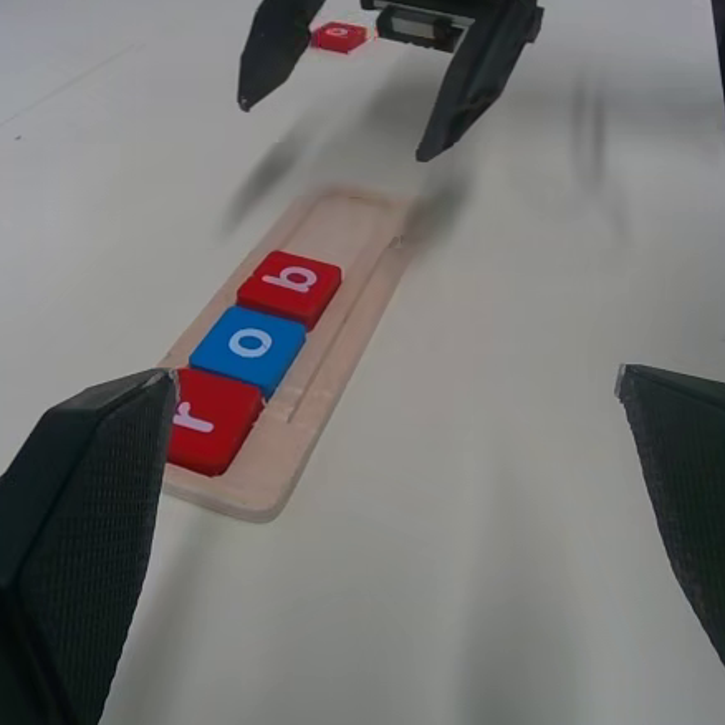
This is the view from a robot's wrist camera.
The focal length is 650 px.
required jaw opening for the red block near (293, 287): 3.1 centimetres
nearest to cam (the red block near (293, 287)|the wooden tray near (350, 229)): the red block
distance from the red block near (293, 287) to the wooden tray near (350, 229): 5.3 centimetres
